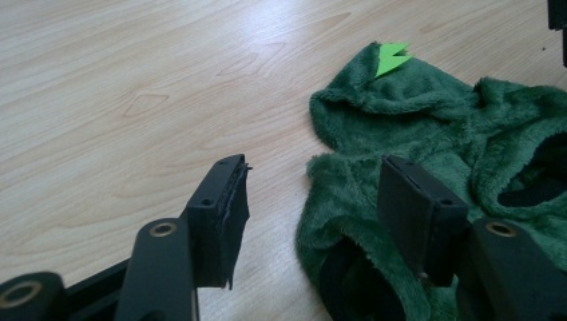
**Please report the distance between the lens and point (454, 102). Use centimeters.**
18.1

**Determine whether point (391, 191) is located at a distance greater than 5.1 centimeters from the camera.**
yep

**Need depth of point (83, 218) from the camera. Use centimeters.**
15.2

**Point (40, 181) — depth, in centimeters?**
16.1

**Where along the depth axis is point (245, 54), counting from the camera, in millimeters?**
220

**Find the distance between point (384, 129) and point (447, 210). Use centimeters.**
12.3

